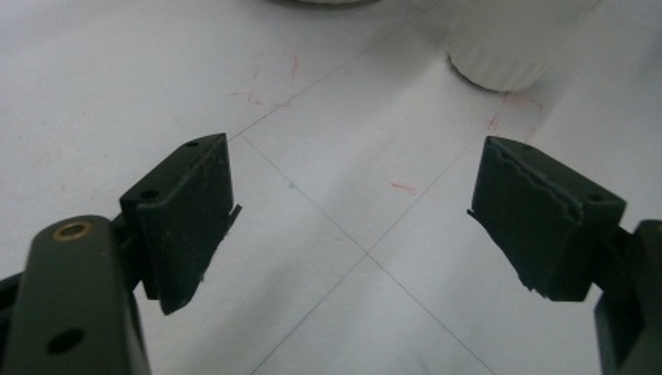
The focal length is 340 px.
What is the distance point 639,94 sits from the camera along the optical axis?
0.766 feet

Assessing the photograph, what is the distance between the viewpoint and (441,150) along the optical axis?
0.633ft

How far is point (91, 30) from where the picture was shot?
20.8 centimetres

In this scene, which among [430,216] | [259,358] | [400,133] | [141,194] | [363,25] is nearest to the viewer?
[141,194]

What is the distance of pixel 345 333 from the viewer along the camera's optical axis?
0.14 metres

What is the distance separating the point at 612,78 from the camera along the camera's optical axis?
23.8cm

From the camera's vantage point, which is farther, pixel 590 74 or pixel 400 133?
pixel 590 74

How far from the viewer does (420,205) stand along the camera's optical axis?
17.4 cm

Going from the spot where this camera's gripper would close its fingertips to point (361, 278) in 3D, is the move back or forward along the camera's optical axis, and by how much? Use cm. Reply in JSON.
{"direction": "forward", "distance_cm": 4.5}

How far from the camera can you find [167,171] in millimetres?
81

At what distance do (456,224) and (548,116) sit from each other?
0.352ft

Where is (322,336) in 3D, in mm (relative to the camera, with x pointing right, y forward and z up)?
(-4, 139, -61)

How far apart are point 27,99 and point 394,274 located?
0.21 meters

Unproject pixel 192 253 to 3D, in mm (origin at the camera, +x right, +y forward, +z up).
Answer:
(-33, 82, -16)

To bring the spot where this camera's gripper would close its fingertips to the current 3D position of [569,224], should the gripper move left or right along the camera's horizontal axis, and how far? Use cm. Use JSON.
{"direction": "right", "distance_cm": 4.5}

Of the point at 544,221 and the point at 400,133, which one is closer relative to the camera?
the point at 544,221

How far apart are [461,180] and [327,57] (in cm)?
11.4

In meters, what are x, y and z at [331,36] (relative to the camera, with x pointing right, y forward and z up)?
(0.000, 0.228, 0.102)

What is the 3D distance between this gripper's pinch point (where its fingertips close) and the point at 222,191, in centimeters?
3.8

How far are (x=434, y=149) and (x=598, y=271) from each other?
0.13 meters

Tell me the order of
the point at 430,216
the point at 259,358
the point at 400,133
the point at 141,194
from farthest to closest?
1. the point at 400,133
2. the point at 430,216
3. the point at 259,358
4. the point at 141,194

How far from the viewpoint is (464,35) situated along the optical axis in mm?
203

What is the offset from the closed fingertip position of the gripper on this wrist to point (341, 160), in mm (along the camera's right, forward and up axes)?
(1, 75, 10)

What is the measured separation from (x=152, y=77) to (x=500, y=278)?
0.22m

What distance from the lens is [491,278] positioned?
15.8 centimetres

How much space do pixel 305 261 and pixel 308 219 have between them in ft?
0.07

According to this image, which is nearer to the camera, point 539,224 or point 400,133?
point 539,224
